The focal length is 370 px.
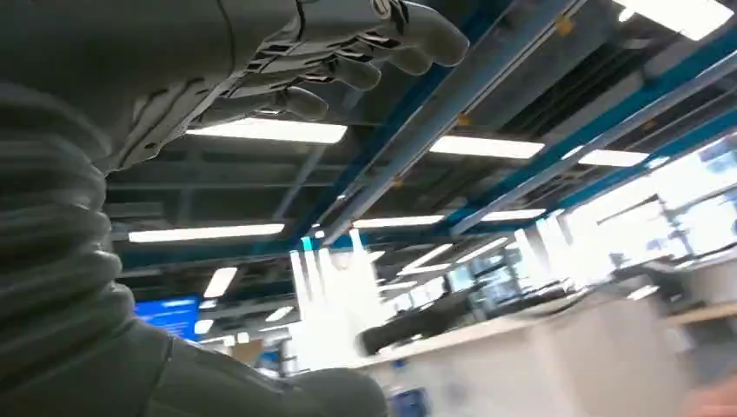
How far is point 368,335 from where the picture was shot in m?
0.67

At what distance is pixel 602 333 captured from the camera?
415 millimetres

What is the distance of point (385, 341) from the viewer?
65.0 cm

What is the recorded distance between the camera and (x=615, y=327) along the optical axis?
42.3 centimetres

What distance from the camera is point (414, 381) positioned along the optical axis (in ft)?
2.32

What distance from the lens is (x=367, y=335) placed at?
2.200ft
